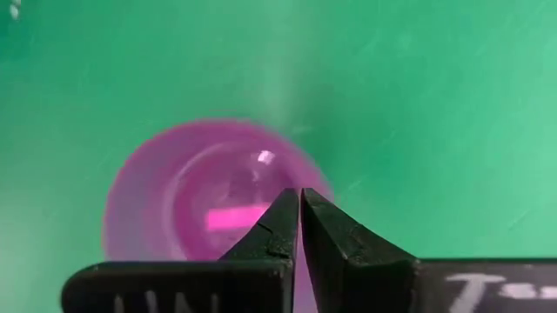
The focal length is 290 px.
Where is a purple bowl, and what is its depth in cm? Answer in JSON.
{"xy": [202, 178], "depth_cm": 17.8}
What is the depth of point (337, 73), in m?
0.17
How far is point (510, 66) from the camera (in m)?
0.16
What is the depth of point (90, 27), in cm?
18.7
